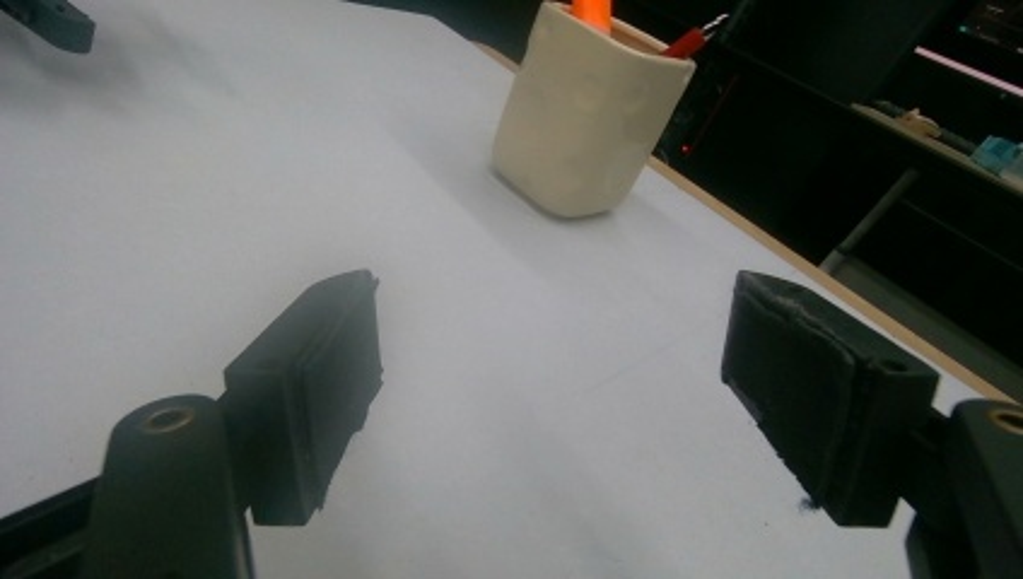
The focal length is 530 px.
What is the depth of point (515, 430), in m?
0.19
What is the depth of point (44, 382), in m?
0.14
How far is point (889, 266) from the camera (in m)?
1.45
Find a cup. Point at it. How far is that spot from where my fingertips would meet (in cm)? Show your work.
Where the fingertips would meet: at (552, 319), depth ≈ 11.2 cm
Cup: at (599, 90), depth ≈ 28.1 cm
Forward = object depth - fingertip depth = 28.1 - 11.2 = 16.9 cm
Right of the fingertips ≈ 3.9 cm
Down from the fingertips ≈ -11.3 cm
Total distance = √(forward² + right² + down²) = √(16.9² + 3.9² + (-11.3)²) = 20.7 cm
